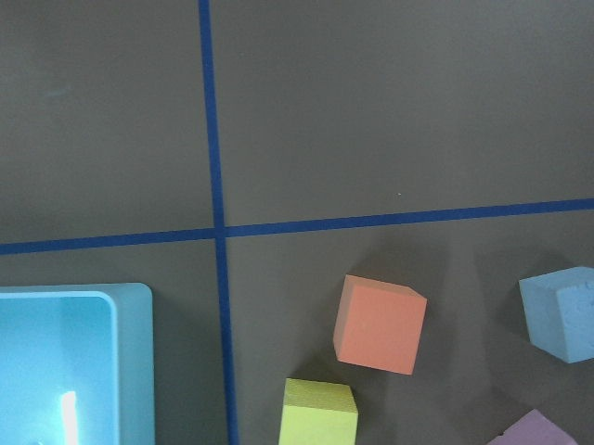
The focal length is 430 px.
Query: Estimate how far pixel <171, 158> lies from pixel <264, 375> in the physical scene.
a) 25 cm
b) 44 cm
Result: a)
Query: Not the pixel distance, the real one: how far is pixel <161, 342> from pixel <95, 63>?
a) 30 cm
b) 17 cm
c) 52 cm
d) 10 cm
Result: a)
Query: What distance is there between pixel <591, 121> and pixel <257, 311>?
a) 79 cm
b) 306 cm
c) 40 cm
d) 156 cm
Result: c)
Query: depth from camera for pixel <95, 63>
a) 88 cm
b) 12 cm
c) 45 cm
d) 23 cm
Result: c)
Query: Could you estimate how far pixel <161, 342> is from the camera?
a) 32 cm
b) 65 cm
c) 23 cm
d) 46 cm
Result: d)
